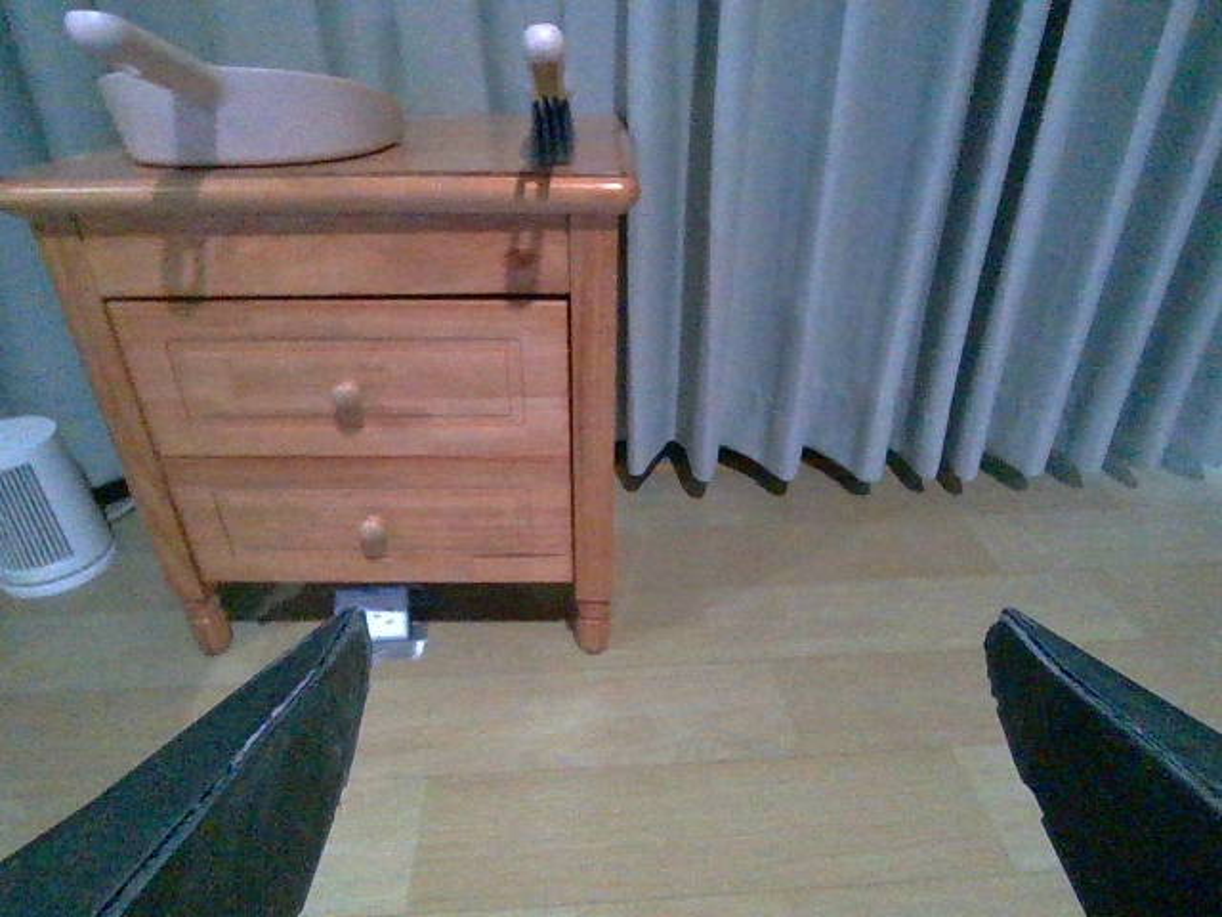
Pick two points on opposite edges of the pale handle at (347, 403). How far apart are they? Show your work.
Physical span ≈ 4.3 cm
Edge pixels: (344, 383), (353, 430)
Apparent span = √((353 - 344)² + (430 - 383)²) = 48 px
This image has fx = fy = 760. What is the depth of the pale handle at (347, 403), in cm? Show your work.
Depth = focal length · physical span / apparent span = 760 · 4.3 / 48 = 68.1 cm
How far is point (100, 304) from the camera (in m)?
0.617
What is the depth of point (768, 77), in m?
0.839
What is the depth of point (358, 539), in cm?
75.2
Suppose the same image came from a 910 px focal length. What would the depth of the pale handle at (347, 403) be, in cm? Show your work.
Depth = focal length · physical span / apparent span = 910 · 4.3 / 48 = 81.5 cm
